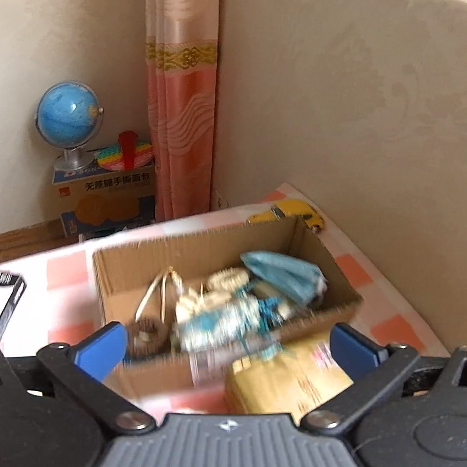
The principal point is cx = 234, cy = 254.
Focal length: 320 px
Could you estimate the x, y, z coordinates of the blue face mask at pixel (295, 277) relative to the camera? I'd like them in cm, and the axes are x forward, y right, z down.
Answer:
(31.2, 6.6, 2.8)
